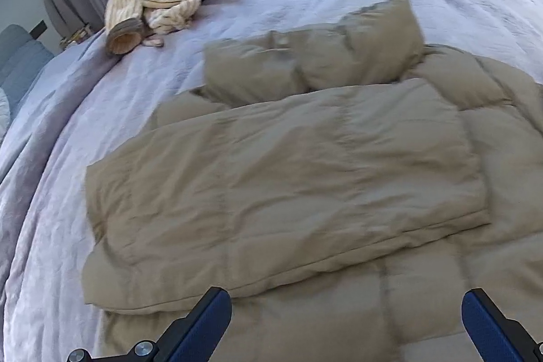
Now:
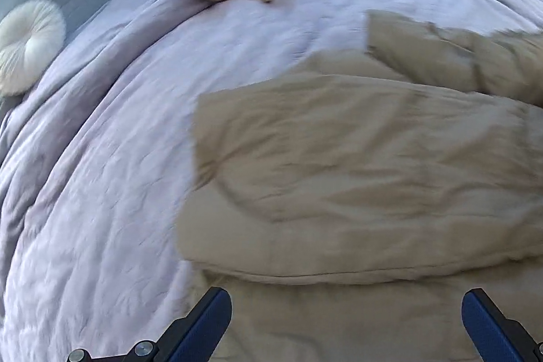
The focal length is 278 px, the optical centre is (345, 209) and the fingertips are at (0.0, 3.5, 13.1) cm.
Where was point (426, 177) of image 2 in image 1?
[222, 205]
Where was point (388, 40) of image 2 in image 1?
[210, 72]
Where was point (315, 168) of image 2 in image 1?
[148, 217]
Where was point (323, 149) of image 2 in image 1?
[150, 200]
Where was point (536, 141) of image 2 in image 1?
[356, 128]
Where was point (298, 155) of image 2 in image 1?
[136, 209]
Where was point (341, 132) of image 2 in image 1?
[161, 181]
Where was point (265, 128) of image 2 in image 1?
[118, 190]
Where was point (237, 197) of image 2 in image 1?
[111, 249]
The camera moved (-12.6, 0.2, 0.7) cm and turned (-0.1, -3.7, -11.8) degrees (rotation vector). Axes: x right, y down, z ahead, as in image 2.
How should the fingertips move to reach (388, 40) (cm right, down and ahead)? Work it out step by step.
Same point in image 1: (210, 72)
Lens distortion: too large to triangulate
Depth by eye ≈ 22.7 cm
Right of the camera ≈ 4.1 cm
Down from the camera ≈ -16.0 cm
From the fingertips = (right, down, depth) − fingertips = (4.1, -16.0, 22.7) − (0.0, 3.5, 13.1) = (4.1, -19.5, 9.6) cm
Between the fingers? no
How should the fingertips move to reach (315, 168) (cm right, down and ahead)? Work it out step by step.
Same point in image 1: (148, 217)
Lens distortion: too large to triangulate
Depth by eye ≈ 19.0 cm
Right of the camera = (x − centre x) × depth / focal length = (315 − 345) × 19.0 / 278 = -2.1 cm
Down from the camera = (y − centre y) × depth / focal length = (168 − 209) × 19.0 / 278 = -2.8 cm
From the fingertips = (right, down, depth) − fingertips = (-2.1, -2.8, 19.0) − (0.0, 3.5, 13.1) = (-2.1, -6.3, 5.9) cm
Between the fingers? no
